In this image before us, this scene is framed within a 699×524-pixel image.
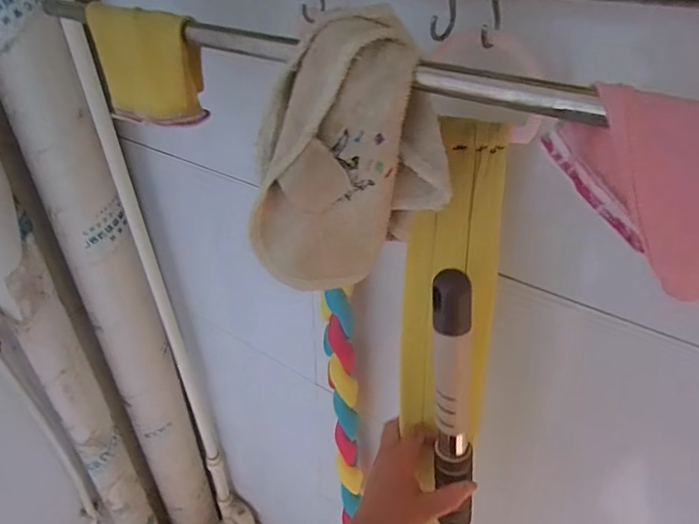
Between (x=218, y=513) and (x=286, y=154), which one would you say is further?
(x=218, y=513)

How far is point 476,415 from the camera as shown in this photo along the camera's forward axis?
458 mm

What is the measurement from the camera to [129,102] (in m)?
0.40

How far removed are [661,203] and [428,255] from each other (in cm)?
20.8

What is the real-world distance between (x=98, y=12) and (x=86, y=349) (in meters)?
0.59

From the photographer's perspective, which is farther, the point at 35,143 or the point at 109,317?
the point at 109,317

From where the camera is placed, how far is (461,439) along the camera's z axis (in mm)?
430

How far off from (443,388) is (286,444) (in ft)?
2.96

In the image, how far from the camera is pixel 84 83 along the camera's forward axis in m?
0.59

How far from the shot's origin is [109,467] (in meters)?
0.92

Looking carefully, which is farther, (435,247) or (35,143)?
(35,143)

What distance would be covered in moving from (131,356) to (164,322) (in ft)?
0.30

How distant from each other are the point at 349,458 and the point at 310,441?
1.901ft

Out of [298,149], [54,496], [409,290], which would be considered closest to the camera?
[298,149]

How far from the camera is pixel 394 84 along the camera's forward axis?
10.51 inches

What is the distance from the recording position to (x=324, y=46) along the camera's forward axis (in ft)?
0.89

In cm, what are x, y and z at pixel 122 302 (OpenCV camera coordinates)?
(-37.5, 6.7, 79.4)

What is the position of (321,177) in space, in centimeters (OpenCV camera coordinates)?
(-1.7, -5.0, 28.9)

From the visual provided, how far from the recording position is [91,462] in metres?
0.89

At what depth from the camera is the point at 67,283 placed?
0.75 metres

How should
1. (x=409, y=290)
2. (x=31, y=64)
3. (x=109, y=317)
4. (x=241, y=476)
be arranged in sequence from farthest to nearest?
1. (x=241, y=476)
2. (x=109, y=317)
3. (x=31, y=64)
4. (x=409, y=290)

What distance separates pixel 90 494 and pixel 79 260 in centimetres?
61.9

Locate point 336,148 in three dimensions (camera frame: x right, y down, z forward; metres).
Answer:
(-0.008, -0.066, 0.288)
